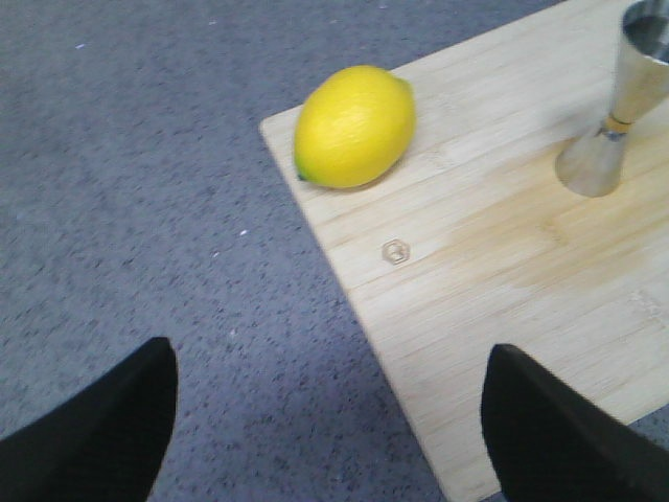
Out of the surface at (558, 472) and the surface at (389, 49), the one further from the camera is the surface at (389, 49).
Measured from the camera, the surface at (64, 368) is 0.316 metres away.
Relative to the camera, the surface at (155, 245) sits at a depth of 0.353 metres.
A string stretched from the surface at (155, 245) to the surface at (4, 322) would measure 0.103 metres.
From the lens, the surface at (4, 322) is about 0.332 metres away.
